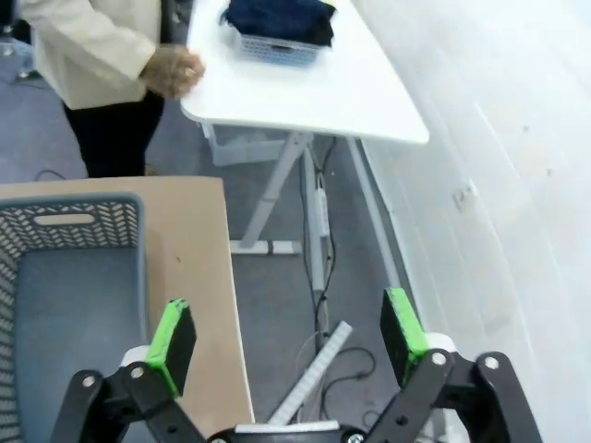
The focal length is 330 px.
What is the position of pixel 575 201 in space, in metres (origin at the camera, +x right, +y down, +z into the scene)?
(0.866, -0.088, 0.783)

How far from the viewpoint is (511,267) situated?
1030mm

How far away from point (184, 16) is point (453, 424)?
308.6 centimetres

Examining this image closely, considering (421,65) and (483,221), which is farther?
(421,65)

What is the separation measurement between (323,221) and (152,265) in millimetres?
1227

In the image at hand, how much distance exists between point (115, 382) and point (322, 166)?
5.901 feet

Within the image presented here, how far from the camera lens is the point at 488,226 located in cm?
113.6

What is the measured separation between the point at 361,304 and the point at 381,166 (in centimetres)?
76.8

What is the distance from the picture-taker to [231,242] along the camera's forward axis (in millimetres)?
1446

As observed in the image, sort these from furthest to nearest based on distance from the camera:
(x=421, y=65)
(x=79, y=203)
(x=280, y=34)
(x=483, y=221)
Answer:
(x=421, y=65) > (x=483, y=221) > (x=280, y=34) > (x=79, y=203)

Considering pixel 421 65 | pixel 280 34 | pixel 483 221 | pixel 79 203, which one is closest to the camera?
pixel 79 203

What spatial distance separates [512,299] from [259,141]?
1373mm

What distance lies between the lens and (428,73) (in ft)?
4.532

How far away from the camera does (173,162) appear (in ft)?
5.127

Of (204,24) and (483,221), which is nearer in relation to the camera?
(204,24)

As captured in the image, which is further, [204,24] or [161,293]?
[204,24]

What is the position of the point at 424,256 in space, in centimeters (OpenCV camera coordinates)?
(59.4, 12.0, 148.4)

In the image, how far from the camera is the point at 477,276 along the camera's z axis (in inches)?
46.58

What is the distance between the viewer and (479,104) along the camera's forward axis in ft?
3.712

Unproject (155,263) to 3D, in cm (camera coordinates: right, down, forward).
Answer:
(-19.3, 4.6, 43.6)

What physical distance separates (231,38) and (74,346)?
29.89 inches

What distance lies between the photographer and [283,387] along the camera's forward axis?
1242 millimetres

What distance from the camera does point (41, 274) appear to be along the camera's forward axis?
14.54 inches
